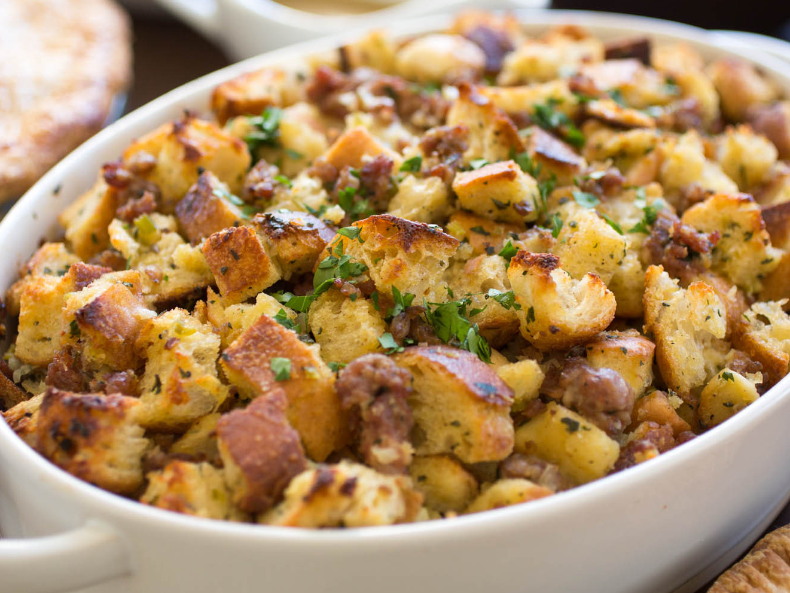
[request] Find the distance between the toasted bread cube seen at (344, 499) and the crumbled sausage seen at (378, 410). [centimeters]
[reply] 2.7
[request] For this image, determine the depth of the toasted bread cube seen at (344, 499). [centimeters]
[reply] 27.5
